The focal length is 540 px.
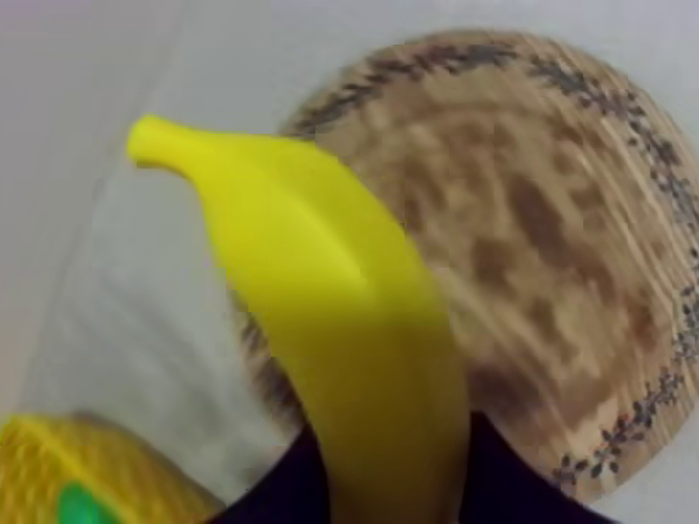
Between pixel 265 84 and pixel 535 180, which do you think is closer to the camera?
pixel 535 180

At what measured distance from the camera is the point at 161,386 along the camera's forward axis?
365 mm

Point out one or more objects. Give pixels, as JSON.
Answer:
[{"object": "banana", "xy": [332, 322]}]

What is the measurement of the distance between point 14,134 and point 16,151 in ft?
0.045

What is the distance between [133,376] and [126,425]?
0.042 metres

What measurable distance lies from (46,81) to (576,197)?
1.165 feet

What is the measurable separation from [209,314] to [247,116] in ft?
0.434

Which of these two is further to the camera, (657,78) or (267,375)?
(267,375)

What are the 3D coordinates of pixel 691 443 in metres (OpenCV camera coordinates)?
(0.199, 0.107, 0.257)

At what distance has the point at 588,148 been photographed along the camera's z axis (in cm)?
27.1

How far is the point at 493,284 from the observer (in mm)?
291

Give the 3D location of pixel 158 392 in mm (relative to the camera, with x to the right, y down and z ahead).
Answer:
(-139, 93, 365)

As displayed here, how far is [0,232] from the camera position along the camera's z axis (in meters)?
0.354

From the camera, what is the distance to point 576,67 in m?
0.269

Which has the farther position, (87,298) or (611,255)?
(87,298)

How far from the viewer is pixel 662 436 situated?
259 millimetres

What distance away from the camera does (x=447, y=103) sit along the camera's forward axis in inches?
11.57

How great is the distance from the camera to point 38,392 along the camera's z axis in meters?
0.412
